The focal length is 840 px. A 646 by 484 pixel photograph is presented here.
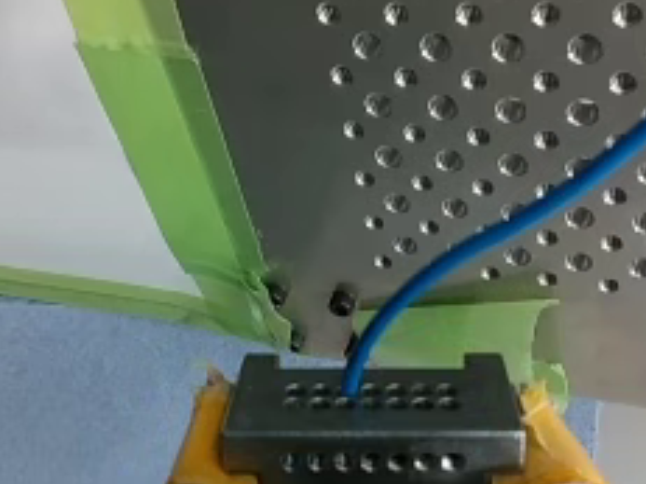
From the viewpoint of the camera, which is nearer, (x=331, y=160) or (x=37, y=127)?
(x=331, y=160)

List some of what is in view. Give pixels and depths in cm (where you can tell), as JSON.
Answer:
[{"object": "blue cable", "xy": [599, 163]}, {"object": "green tape", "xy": [166, 135], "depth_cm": 30.5}]

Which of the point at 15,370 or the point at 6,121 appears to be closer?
the point at 6,121

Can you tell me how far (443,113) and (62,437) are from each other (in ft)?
1.083

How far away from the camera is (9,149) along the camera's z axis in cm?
34.5

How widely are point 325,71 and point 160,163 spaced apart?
86 millimetres

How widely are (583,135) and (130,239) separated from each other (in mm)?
200

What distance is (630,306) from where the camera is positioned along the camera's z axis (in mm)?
288

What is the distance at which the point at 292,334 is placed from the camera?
0.364m

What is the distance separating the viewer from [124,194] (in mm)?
342

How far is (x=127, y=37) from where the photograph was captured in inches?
10.92

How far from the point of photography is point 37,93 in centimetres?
31.5

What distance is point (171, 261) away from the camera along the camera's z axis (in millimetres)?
365

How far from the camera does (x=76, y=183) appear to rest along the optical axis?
34.7 centimetres

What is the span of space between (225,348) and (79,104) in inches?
6.04

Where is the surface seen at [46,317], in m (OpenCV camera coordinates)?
(-0.142, 0.039, 0.438)

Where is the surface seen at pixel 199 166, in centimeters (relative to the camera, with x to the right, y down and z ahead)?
(-4.5, -2.7, 31.1)

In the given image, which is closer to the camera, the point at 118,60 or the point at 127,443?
the point at 118,60
